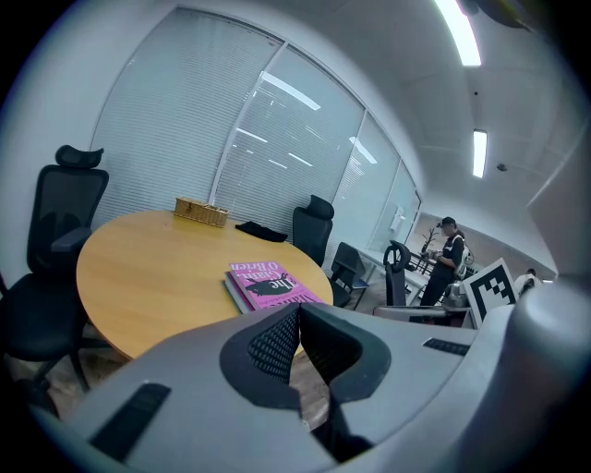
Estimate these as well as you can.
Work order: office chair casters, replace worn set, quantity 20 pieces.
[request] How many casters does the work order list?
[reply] The work order lists 20 pieces.
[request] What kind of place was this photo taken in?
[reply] It was taken in an office-like room with glass partitions and ceiling lights.
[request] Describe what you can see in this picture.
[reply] A wide-angle view past a gripper shows a round wooden table with a pink book, a wicker basket and a dark item on it, with black office chairs around it and a person in a cap standing in the background.
[request] How much distance separates the camera from the point at (231, 288)? A rough figure will do.
[reply] 31cm
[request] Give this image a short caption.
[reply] Gripper facing a round office table
